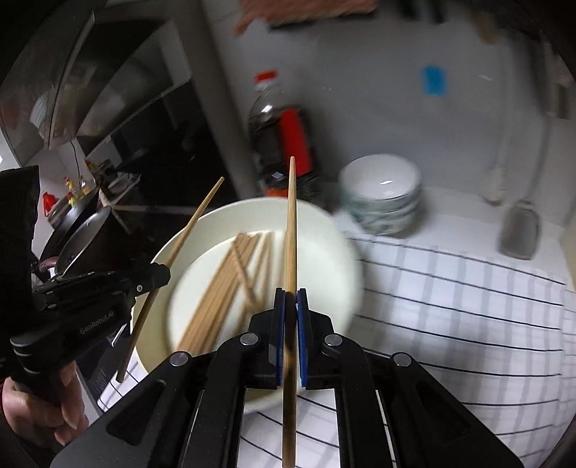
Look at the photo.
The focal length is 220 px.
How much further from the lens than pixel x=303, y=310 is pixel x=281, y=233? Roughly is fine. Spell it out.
Two hundred forty-nine millimetres.
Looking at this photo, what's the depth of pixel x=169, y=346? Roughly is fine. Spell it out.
Two hundred forty-nine millimetres.
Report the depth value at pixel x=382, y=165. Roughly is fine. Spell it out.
Three hundred five millimetres.
